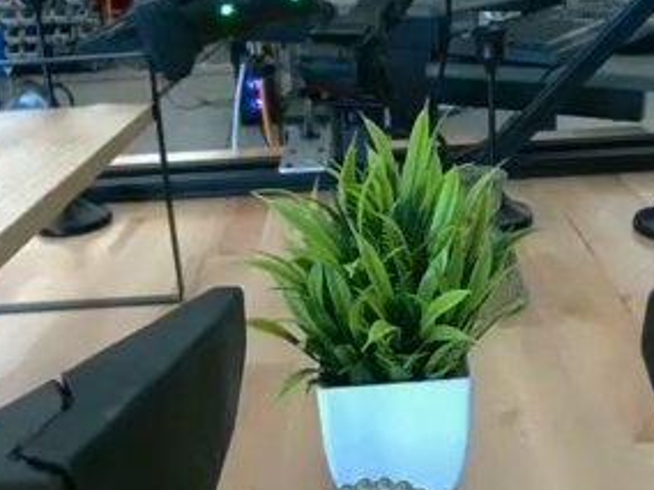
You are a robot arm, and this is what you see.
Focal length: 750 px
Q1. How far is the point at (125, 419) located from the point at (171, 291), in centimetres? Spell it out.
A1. Forty-three centimetres

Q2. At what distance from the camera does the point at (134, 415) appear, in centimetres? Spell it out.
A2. Seven centimetres

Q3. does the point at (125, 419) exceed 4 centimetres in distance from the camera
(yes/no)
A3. Yes

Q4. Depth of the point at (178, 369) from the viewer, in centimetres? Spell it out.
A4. Eight centimetres

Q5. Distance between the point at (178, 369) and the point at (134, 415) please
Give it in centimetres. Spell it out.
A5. One centimetre

